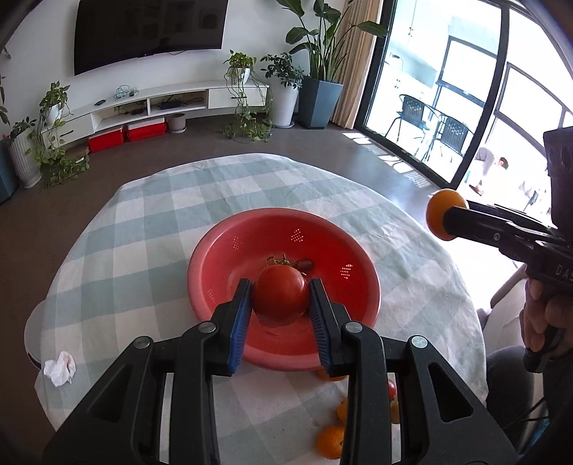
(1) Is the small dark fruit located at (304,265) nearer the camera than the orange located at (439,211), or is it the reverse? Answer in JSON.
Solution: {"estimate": "orange"}
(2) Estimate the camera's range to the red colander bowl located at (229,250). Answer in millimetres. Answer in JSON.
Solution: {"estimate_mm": 258}
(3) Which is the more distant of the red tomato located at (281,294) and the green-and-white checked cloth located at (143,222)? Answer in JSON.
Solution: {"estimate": "green-and-white checked cloth"}
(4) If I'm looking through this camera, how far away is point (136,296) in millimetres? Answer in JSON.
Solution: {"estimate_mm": 231}
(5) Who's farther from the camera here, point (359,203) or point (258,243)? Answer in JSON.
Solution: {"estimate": "point (359,203)"}
